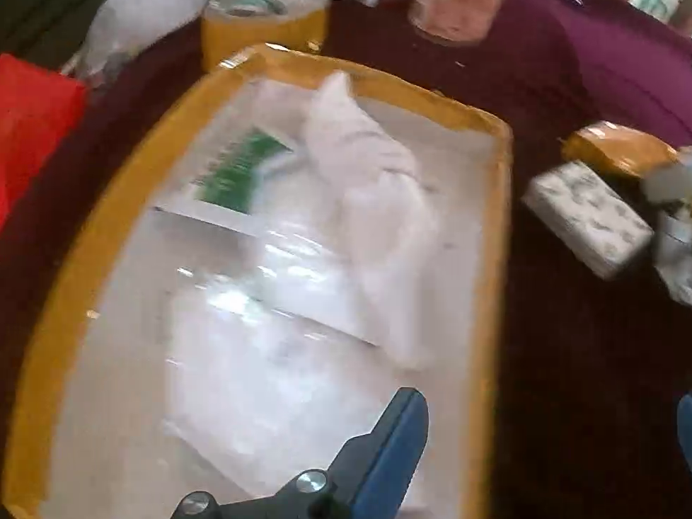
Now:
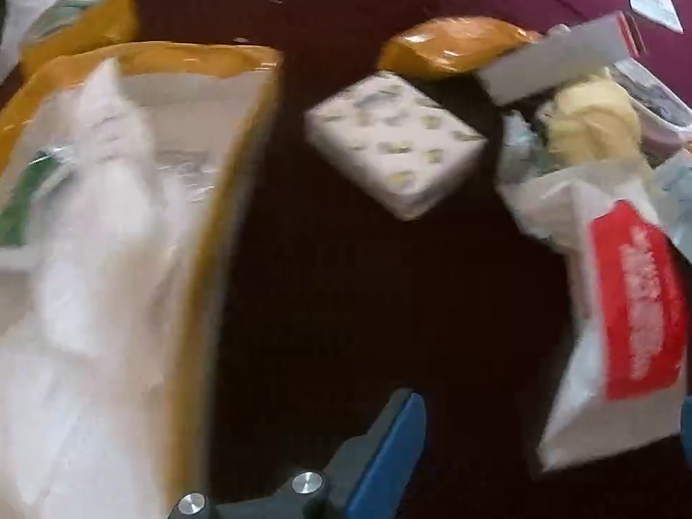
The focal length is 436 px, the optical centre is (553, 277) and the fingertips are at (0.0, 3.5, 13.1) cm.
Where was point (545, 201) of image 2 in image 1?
out of view
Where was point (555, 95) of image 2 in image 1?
out of view
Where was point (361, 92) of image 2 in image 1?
[569, 175]
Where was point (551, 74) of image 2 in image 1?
out of view
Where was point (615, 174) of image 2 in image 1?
out of view
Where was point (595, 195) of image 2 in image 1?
out of view
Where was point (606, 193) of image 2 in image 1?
out of view
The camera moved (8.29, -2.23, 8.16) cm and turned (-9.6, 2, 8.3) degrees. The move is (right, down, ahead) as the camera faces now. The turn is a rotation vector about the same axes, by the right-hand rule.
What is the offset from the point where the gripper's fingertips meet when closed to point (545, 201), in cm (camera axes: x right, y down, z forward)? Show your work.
In image 1: out of view, so can't triangulate
Estimated depth ~ 16.6 cm
Right of the camera = (x - centre x) * depth / focal length = (545 - 553) * 16.6 / 436 = -0.3 cm
Down from the camera = (y - centre y) * depth / focal length = (201 - 277) * 16.6 / 436 = -2.9 cm
From the fingertips = (right, down, depth) - fingertips = (-0.3, -2.9, 16.6) - (0.0, 3.5, 13.1) = (-0.3, -6.4, 3.5) cm
Is that point where the fingertips would close? no
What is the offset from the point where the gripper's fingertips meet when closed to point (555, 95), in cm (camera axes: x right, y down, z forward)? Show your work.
In image 1: out of view, so can't triangulate
Estimated depth ~ 21.6 cm
Right of the camera ~ 0.1 cm
Down from the camera ~ -9.6 cm
From the fingertips = (right, down, depth) - fingertips = (0.1, -9.6, 21.6) - (0.0, 3.5, 13.1) = (0.1, -13.1, 8.5) cm
Is that point where the fingertips would close? no
